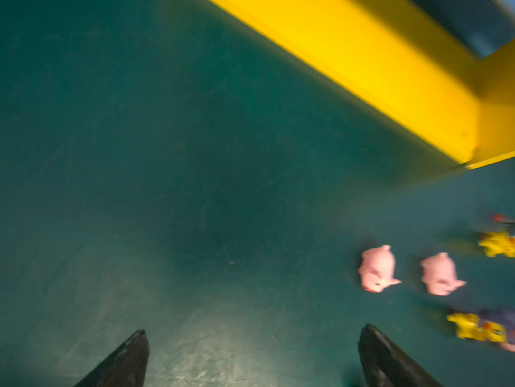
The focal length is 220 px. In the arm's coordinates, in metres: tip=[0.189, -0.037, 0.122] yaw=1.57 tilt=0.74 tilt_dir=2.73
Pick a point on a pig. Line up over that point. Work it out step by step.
Pig: at (375, 270)
Where the gripper would land: (211, 294)
Error right in the image ≈ 0.170 m
Error up in the image ≈ 0.017 m
Image right, in the arm's axes = (cos(yaw), sin(yaw)) = (cos(1.57), sin(1.57)) = (0.001, 1.000)
Image up, in the arm's axes = (-sin(yaw), cos(yaw)) = (-1.000, 0.001)
Move = error right × image right + error up × image up = 0.170 × (0.001, 1.000) + 0.017 × (-1.000, 0.001) = (-0.017, 0.170) m
New position = tip + move = (0.189, -0.037) + (-0.017, 0.170) = (0.172, 0.133) m
Distance to move = √((-0.017)² + 0.170²) = 0.171 m
Already lined up (within 0.02 m)? 0.171 ≥ 0.02, so no
